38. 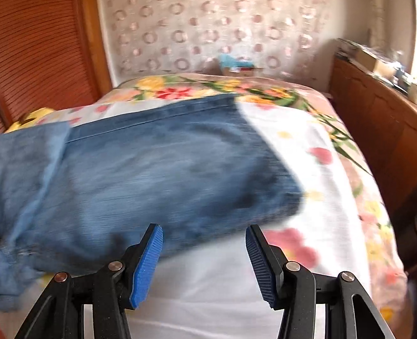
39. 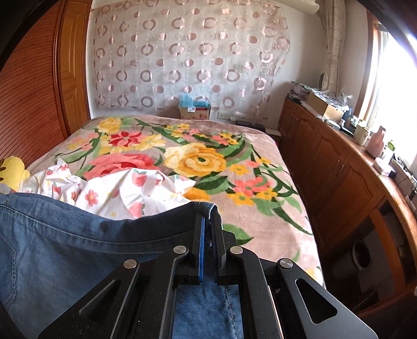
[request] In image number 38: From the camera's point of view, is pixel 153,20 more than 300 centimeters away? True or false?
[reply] false
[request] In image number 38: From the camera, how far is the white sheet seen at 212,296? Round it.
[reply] ~17 centimeters
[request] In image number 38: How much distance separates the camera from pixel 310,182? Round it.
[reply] ~27 centimeters
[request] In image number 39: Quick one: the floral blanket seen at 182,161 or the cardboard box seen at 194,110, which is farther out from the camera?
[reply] the cardboard box
